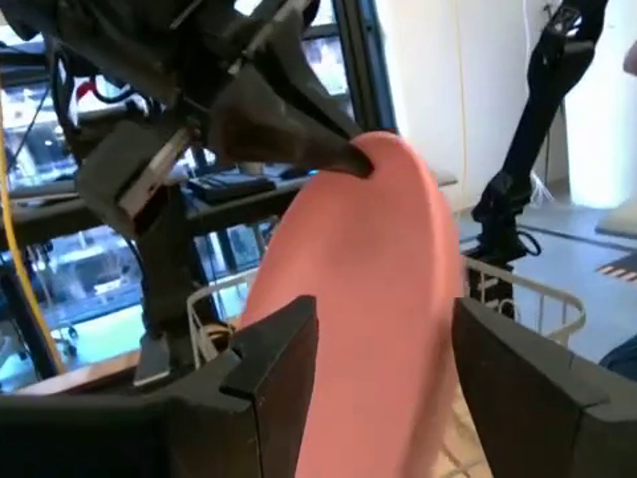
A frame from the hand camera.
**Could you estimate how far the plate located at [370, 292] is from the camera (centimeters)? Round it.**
21

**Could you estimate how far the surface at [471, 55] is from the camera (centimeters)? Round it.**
281

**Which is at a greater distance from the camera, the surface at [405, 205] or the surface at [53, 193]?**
surface at [53, 193]

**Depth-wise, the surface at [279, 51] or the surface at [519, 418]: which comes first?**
surface at [519, 418]

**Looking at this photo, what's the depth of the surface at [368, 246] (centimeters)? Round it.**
22

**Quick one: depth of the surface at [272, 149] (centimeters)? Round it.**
22

